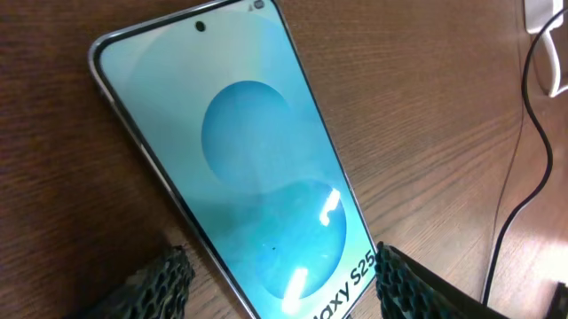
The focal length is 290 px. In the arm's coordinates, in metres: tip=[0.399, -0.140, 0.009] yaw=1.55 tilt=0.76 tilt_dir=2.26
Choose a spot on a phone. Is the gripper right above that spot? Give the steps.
Phone: pixel (198, 71)
Where the gripper would land: (256, 249)
Offset right in the picture ≈ -0.024 m
Offset up in the picture ≈ 0.063 m
Picture right, in the arm's axes = (cos(yaw), sin(yaw)) = (cos(1.55), sin(1.55)) = (0.021, 1.000)
Picture up, in the arm's axes = (-sin(yaw), cos(yaw)) = (-1.000, 0.021)
Move = offset right · picture right + offset up · picture up = -0.024 · (0.021, 1.000) + 0.063 · (-1.000, 0.021) = (-0.064, -0.023) m
Target = tip + move = (0.399, -0.140) + (-0.064, -0.023) = (0.335, -0.163) m
Distance to move = √((-0.064)² + (-0.023)²) = 0.068 m
Lined up (within 0.02 m)? 0.068 ≥ 0.02, so no
